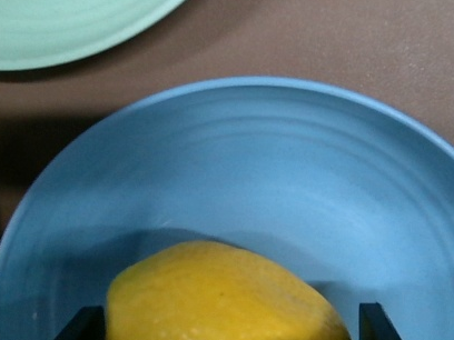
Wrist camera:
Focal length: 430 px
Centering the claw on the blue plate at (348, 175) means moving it 4.2 cm to the right and 5.3 cm up.
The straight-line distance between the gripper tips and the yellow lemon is 4.8 cm.
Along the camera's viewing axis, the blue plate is 15.4 cm out.
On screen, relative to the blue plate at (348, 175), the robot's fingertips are lower.
